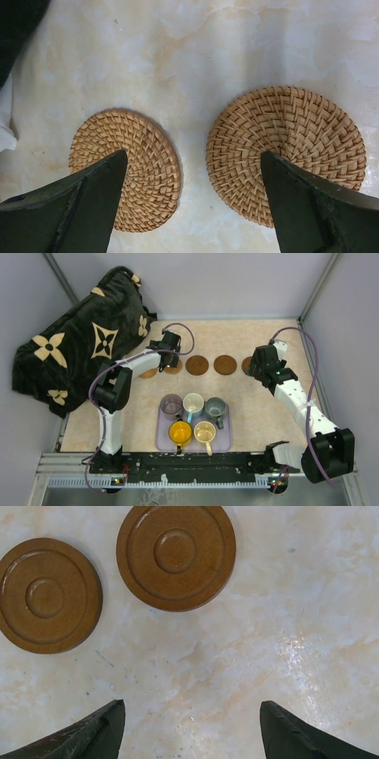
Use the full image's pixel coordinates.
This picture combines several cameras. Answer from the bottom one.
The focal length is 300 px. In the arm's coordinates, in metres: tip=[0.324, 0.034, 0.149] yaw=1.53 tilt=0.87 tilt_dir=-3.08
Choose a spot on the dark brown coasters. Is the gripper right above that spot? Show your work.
Dark brown coasters: pixel (46, 595)
Going straight down, the gripper lands at: (210, 685)
Error right in the picture ≈ -0.159 m
Error up in the picture ≈ 0.085 m
Picture right, in the arm's axes = (cos(yaw), sin(yaw)) = (cos(1.53), sin(1.53)) = (0.041, 0.999)
Picture up, in the arm's axes = (-sin(yaw), cos(yaw)) = (-0.999, 0.041)
Move = error right × picture right + error up × picture up = -0.159 × (0.041, 0.999) + 0.085 × (-0.999, 0.041) = (-0.091, -0.155) m
New position = tip + move = (0.324, 0.034) + (-0.091, -0.155) = (0.233, -0.121) m
Length of the move = √((-0.091)² + (-0.155)²) = 0.180 m
Lined up (within 0.02 m)? 0.180 ≥ 0.02, so no
